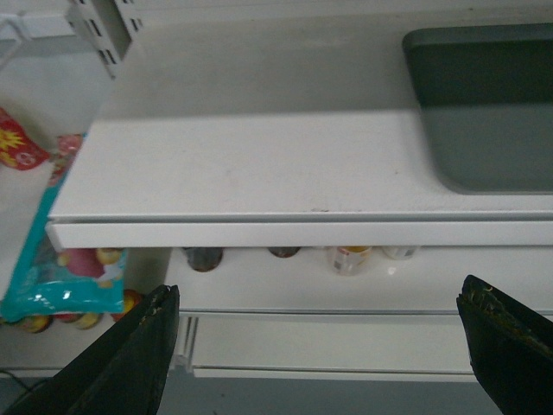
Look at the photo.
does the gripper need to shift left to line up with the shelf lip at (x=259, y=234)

Yep.

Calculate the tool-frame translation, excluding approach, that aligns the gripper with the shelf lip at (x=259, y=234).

Left 2.9 centimeters; down 10.2 centimeters.

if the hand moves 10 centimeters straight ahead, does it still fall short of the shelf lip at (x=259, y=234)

Yep.

